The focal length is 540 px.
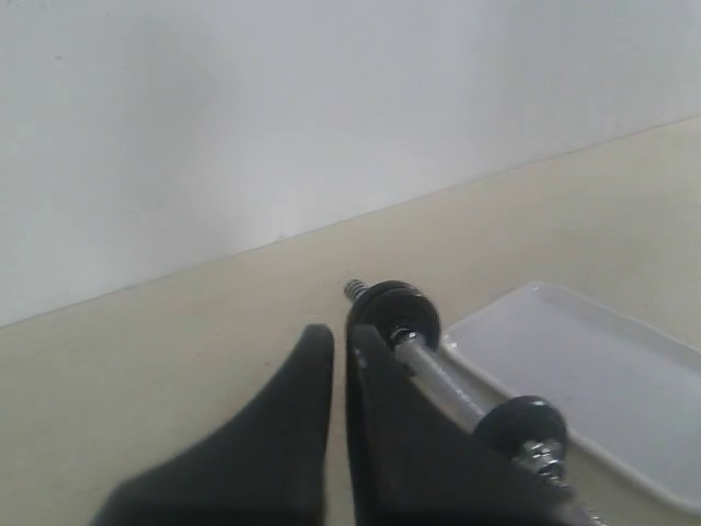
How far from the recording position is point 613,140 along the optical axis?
96.3 centimetres

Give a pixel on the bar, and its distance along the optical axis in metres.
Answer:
(444, 385), 0.407 metres

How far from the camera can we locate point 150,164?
1.933 ft

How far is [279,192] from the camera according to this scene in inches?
27.15

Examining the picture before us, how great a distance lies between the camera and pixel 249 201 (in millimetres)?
673

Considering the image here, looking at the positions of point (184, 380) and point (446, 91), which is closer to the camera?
point (184, 380)

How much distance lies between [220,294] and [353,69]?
1.046 ft

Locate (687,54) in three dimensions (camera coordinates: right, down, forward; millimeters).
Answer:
(599, -325, 961)

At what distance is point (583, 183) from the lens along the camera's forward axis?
819 millimetres

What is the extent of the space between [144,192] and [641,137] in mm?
846

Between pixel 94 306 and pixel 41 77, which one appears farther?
pixel 94 306

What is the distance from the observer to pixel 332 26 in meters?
0.634

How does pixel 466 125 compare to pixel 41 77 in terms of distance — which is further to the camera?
pixel 466 125

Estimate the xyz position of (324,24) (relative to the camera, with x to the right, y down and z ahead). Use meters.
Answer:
(-0.027, -0.248, 0.629)

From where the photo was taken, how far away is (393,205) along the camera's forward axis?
2.627ft

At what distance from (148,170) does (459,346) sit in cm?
37.7

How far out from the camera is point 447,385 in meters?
0.405

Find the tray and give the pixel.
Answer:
(593, 373)

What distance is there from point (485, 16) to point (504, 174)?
0.253 m
